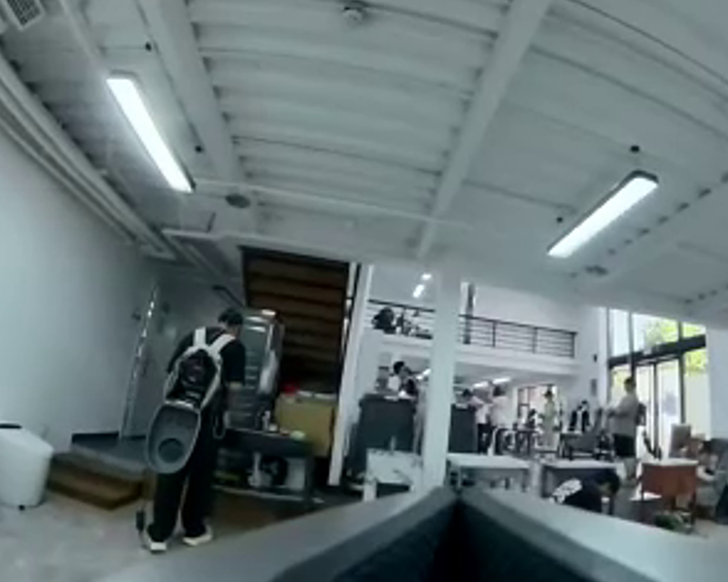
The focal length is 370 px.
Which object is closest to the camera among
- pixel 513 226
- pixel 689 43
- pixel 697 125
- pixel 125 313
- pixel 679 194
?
pixel 689 43

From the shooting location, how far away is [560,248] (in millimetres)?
2633

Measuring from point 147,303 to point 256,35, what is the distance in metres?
3.838

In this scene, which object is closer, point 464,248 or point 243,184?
point 243,184

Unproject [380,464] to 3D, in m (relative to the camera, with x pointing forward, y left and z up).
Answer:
(2.780, -0.087, -1.362)

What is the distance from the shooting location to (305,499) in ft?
8.929

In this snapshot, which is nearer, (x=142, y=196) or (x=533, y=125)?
(x=533, y=125)

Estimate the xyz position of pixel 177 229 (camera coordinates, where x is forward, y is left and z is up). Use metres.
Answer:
(3.900, 1.983, 0.648)

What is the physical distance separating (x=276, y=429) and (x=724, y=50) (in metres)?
4.039

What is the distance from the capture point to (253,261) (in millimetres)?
4365

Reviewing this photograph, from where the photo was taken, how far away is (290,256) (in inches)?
170.26

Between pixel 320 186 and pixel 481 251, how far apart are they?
1.745 meters

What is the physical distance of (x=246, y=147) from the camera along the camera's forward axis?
2.778m

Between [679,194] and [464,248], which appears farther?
[464,248]

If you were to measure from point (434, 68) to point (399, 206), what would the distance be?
1489 millimetres

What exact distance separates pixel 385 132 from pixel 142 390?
4.368 m

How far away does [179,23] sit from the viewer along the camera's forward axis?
5.468ft

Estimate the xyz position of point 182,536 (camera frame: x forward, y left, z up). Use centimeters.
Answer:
(238.0, 139.7, -172.4)

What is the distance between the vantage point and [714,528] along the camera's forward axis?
235.4 cm

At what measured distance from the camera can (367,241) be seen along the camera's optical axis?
3.716 meters

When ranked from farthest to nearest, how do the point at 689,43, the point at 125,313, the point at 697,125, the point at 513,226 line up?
the point at 125,313, the point at 513,226, the point at 697,125, the point at 689,43

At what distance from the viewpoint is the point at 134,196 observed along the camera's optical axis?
3.705m

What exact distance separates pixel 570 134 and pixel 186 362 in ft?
9.469
